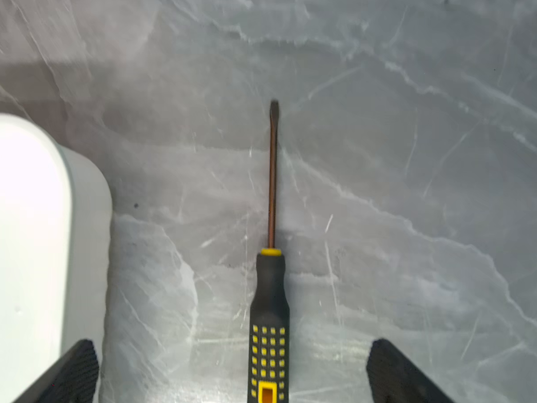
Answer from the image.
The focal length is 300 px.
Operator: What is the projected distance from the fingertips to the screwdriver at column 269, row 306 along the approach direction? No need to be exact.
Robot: Roughly 3 in.
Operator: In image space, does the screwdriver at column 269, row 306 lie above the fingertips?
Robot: Yes.
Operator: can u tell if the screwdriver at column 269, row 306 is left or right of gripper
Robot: Right.
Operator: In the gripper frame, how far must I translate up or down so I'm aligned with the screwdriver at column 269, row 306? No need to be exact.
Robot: 2 in down.
